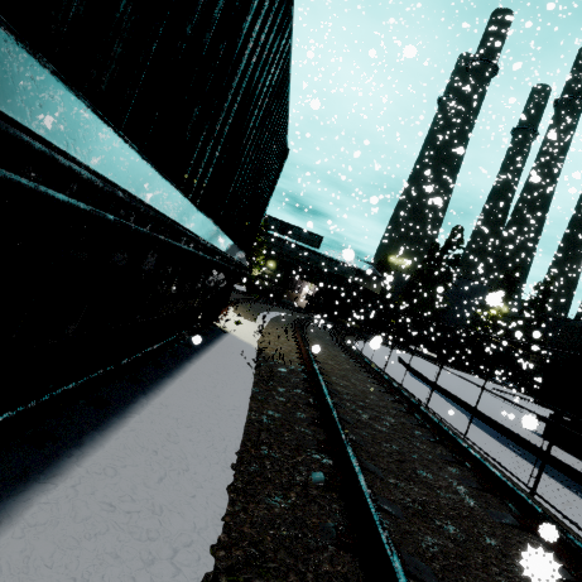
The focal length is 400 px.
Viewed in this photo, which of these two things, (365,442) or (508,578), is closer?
(508,578)

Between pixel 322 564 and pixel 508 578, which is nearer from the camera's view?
pixel 322 564

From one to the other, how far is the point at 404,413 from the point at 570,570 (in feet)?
13.7

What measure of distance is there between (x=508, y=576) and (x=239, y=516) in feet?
6.69

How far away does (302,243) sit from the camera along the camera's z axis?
57.3 metres

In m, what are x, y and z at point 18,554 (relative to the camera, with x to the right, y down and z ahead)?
(-1.02, 0.99, 1.53)

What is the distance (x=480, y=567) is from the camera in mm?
2901

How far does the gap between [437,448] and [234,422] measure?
336 centimetres

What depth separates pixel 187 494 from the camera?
2.44 meters

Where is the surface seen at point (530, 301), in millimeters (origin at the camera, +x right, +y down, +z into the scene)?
(34239, 1451, 57526)

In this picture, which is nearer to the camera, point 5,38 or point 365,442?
point 5,38

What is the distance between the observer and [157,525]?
2.05 m

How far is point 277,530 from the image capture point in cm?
243

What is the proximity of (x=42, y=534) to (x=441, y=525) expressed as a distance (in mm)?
2940

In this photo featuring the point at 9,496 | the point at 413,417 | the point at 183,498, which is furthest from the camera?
the point at 413,417

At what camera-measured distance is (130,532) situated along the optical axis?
1.91 m

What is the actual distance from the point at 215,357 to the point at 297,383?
1394 mm

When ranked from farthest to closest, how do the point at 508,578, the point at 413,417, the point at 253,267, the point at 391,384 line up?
1. the point at 253,267
2. the point at 391,384
3. the point at 413,417
4. the point at 508,578

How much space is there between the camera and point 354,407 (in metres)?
6.40

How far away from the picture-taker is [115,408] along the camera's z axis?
9.84 ft

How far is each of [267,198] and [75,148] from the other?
7.32m

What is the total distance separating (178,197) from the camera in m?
2.72

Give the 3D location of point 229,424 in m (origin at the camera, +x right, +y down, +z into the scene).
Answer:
(-0.58, 1.25, 3.78)
